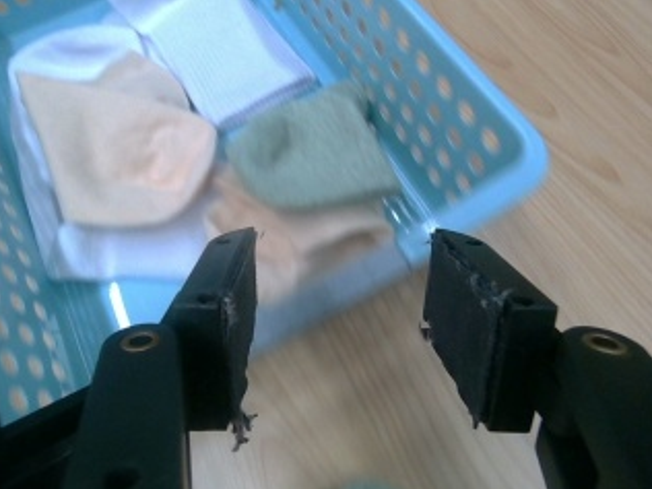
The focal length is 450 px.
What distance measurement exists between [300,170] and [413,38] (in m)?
0.073

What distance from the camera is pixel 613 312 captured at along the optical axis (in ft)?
0.726

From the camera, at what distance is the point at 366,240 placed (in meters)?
0.210

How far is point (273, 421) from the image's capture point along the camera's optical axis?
0.200 metres

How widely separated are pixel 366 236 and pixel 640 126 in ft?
0.585

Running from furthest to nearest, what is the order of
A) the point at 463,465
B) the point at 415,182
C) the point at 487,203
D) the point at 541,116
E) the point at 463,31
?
the point at 463,31 > the point at 541,116 > the point at 415,182 > the point at 463,465 > the point at 487,203

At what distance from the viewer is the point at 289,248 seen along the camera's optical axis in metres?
0.204

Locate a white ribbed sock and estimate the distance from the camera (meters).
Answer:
[213, 46], 0.272 meters

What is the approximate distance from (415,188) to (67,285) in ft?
0.610

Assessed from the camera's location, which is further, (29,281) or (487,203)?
(29,281)

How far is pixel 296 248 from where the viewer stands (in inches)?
7.99

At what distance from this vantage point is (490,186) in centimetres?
15.3

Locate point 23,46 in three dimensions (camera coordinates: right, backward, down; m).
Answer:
(-0.200, -0.283, -0.131)

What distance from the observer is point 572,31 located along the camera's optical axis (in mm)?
290

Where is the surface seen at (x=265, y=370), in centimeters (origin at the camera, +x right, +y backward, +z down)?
(-2.9, -20.8, 5.9)

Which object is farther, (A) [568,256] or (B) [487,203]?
(A) [568,256]

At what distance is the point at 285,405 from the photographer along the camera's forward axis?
0.203 m

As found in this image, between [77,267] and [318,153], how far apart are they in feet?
0.427
